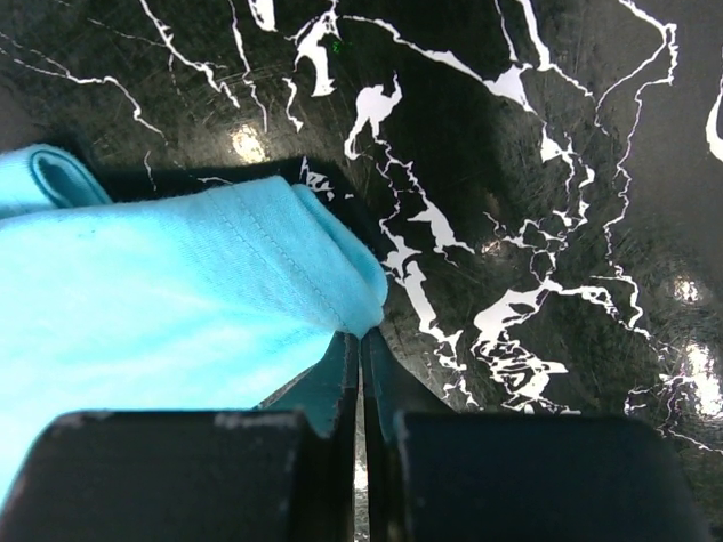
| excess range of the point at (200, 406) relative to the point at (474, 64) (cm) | 5.9 |
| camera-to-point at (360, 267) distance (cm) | 13.5 |
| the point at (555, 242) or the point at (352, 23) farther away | point at (555, 242) |
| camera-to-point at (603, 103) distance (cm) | 11.0 |
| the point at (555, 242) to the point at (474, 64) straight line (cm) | 5.7 |
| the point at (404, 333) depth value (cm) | 15.6 |
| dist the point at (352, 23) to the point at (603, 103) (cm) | 6.5 |
